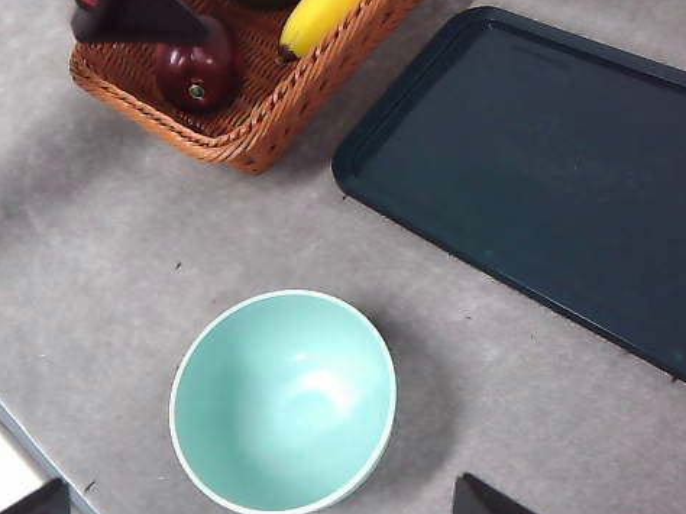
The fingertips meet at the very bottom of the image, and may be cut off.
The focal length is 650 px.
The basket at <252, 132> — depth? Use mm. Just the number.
396
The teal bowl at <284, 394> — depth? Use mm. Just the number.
383
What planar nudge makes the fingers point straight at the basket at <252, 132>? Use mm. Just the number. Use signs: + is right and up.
-6, 47
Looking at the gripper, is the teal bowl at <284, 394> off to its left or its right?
right
